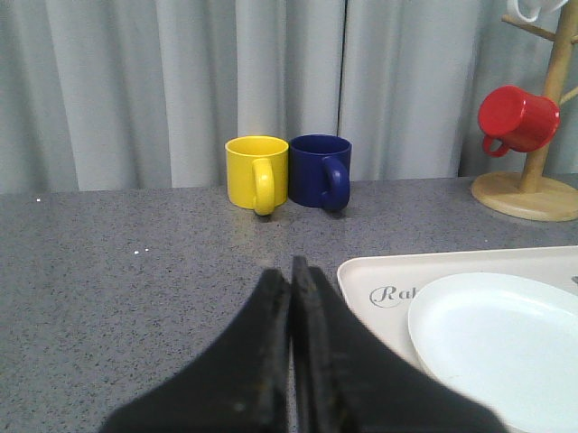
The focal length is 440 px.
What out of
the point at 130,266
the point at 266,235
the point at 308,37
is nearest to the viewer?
the point at 130,266

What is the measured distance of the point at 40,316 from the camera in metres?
0.414

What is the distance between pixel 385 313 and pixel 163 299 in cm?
21.5

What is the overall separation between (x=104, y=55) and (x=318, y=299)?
60.7 cm

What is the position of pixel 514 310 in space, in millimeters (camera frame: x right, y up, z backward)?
(211, -108, -420)

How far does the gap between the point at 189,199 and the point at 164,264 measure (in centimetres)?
16.7

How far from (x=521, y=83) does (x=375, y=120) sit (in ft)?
0.753

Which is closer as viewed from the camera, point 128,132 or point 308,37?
point 308,37

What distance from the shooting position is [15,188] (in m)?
0.673

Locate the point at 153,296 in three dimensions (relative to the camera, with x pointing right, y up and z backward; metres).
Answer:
(-0.135, -0.099, -0.439)

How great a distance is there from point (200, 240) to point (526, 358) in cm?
35.7

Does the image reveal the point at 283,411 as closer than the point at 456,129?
Yes

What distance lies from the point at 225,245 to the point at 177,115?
22.4cm

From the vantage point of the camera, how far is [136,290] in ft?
1.470

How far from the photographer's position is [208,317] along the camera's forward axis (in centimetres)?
41.2

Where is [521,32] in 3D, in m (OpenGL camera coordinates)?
(0.338, 0.240, -0.652)

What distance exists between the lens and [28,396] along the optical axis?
1.089 feet

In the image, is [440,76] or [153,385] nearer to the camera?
[153,385]

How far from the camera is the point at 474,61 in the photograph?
25.41 inches

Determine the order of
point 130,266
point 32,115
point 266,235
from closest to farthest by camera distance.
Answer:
point 130,266
point 266,235
point 32,115

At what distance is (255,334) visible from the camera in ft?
0.274

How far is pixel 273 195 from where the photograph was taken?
0.564m

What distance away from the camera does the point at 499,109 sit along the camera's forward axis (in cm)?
55.6
